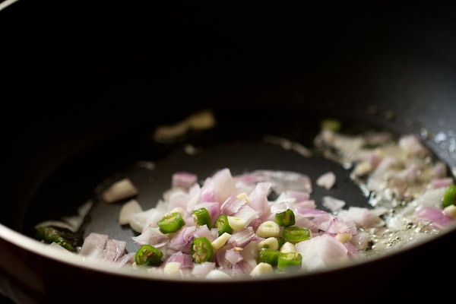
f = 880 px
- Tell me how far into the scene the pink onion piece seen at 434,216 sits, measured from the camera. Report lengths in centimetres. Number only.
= 31.4
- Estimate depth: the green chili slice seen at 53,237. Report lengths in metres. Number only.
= 0.312
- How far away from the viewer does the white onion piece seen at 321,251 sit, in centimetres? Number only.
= 28.4
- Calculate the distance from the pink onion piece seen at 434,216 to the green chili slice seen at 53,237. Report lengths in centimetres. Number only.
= 13.6
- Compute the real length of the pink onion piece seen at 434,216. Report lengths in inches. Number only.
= 0.6
